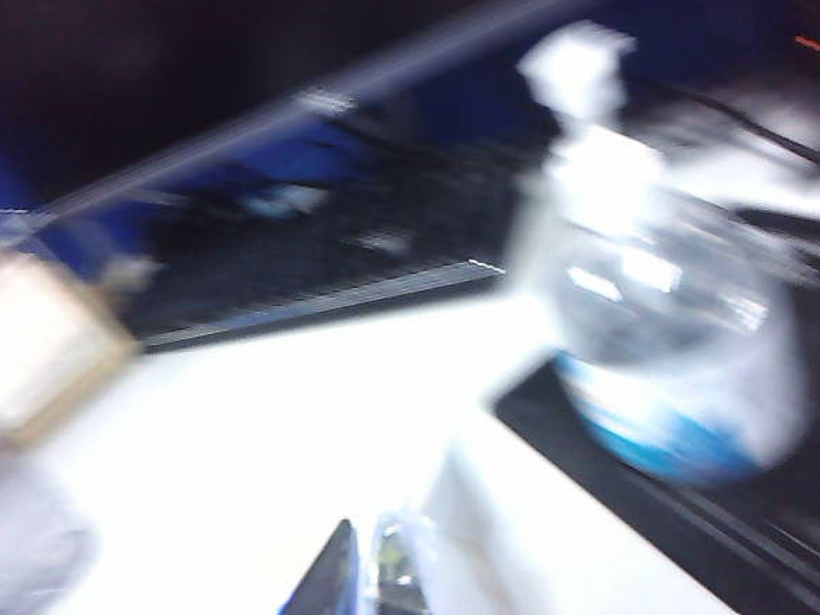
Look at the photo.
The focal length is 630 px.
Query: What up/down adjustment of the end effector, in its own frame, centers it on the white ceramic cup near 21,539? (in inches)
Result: down: 11.2
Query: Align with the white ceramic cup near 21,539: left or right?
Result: left
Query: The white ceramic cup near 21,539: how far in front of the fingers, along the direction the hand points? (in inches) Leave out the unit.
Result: 7.9
